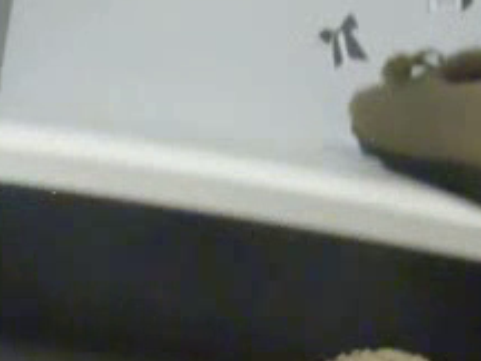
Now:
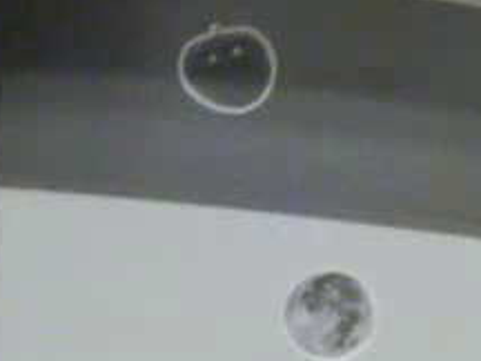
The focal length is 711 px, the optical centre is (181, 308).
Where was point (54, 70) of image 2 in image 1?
out of view
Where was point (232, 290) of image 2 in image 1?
out of view
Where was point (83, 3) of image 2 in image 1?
out of view
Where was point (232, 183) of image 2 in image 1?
out of view
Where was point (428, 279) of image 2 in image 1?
out of view
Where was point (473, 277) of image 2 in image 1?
out of view
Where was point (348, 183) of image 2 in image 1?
out of view
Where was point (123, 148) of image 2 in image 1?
out of view
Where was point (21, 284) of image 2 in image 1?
out of view
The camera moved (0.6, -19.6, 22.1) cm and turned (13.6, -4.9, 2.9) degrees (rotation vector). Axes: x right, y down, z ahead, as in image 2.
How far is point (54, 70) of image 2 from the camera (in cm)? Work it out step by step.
In image 1: out of view, so can't triangulate
Depth by eye ≈ 31.2 cm
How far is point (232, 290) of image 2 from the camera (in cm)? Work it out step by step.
In image 1: out of view, so can't triangulate
Depth by eye ≈ 31.9 cm
